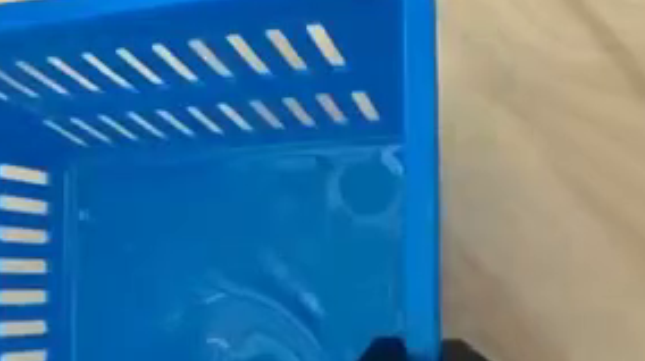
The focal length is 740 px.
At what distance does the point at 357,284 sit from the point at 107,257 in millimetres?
58

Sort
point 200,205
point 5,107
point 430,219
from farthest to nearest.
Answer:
1. point 200,205
2. point 5,107
3. point 430,219

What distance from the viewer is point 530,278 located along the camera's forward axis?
0.145m

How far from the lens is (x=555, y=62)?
0.150m

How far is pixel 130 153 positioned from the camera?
16.5 centimetres

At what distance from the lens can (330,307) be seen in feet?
0.490

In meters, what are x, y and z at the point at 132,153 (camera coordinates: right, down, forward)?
(-0.041, -0.006, 0.165)

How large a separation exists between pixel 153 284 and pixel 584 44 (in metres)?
0.104

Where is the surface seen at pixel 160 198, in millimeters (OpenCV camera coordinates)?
(-35, 4, 164)

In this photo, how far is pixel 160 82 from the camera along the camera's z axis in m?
0.129

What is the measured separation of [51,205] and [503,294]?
100mm

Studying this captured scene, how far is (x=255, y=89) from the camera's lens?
0.132m

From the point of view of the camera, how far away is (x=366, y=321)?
14.6 centimetres

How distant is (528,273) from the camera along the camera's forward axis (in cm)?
14.5

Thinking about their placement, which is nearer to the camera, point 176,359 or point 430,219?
point 430,219

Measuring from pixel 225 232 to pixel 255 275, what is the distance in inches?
0.45

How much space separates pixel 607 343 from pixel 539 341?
0.51 inches

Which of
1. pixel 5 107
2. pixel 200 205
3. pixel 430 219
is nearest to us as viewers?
pixel 430 219

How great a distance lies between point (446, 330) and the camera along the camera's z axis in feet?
0.487

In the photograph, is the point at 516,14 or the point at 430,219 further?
the point at 516,14

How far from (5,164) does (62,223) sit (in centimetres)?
1.9

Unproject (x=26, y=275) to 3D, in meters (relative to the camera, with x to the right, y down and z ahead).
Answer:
(-0.063, 0.021, 0.158)
